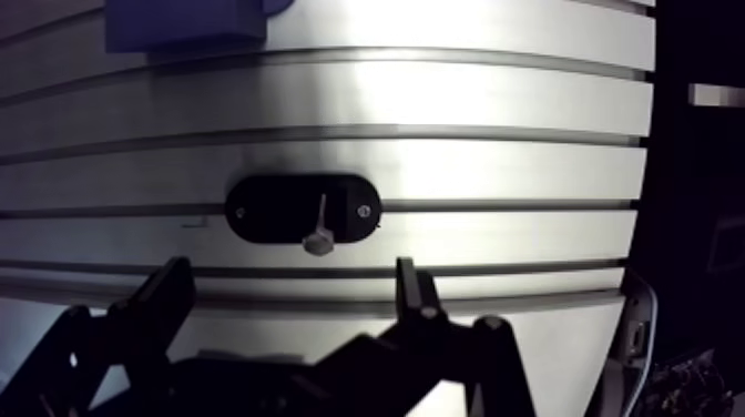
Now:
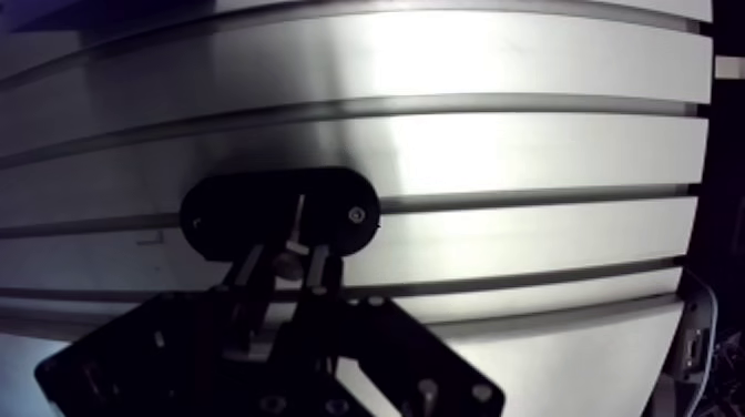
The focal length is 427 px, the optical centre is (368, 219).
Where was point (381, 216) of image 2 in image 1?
[382, 214]
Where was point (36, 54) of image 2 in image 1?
[101, 64]
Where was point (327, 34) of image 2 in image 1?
[352, 75]
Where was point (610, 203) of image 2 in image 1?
[562, 212]
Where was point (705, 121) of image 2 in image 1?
[644, 150]
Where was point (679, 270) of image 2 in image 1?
[621, 269]
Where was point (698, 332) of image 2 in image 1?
[641, 324]
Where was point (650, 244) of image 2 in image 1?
[596, 247]
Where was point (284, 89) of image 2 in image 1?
[315, 113]
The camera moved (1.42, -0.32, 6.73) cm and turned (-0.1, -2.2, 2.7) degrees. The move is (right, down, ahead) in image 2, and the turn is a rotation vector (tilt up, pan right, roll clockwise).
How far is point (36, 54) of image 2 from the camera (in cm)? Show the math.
In image 1: (101, 64)
Lens distortion: too large to triangulate
Estimated depth ≈ 17.9 cm
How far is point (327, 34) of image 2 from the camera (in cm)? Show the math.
In image 1: (352, 75)
Lens distortion: too large to triangulate
Estimated depth ≈ 18.3 cm
